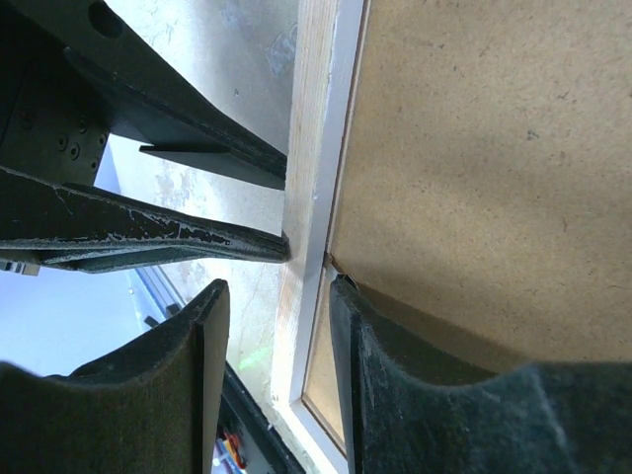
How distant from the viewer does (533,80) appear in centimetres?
8.1

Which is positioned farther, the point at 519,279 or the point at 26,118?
the point at 26,118

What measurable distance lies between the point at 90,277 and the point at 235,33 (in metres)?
0.497

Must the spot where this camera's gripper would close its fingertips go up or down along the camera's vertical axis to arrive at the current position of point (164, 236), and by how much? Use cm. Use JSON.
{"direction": "up", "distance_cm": 1.8}

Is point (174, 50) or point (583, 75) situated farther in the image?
point (174, 50)

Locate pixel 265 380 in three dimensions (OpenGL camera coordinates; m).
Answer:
(-0.034, -0.095, -0.281)

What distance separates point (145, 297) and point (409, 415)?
0.522m

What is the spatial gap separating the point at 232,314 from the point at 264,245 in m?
0.160

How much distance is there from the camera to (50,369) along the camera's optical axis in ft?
1.921

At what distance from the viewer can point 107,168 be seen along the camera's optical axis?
46.5cm

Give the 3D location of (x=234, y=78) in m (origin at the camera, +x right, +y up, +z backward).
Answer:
(-0.036, 0.069, -0.185)

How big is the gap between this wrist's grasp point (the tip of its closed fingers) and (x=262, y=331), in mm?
114

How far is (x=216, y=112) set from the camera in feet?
0.425

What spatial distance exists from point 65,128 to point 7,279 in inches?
18.37

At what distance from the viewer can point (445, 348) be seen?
11.9 cm

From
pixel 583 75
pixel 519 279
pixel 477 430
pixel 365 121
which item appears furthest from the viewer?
pixel 365 121

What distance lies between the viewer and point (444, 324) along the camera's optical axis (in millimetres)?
117

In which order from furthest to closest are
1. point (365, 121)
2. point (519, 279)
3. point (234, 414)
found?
1. point (234, 414)
2. point (365, 121)
3. point (519, 279)

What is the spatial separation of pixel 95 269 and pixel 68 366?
0.563m

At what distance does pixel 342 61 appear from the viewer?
109 millimetres

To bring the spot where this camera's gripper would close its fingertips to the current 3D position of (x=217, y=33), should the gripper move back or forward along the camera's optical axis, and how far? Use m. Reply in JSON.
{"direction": "forward", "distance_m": 0.035}

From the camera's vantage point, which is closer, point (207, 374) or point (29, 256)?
point (207, 374)

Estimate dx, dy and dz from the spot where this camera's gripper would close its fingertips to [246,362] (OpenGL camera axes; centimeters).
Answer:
(-3.7, -7.1, -15.0)

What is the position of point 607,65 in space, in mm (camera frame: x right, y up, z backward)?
(46, 27, -72)

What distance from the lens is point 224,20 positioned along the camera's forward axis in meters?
0.177

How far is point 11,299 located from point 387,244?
0.556 metres

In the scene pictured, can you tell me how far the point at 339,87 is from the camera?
4.45 inches
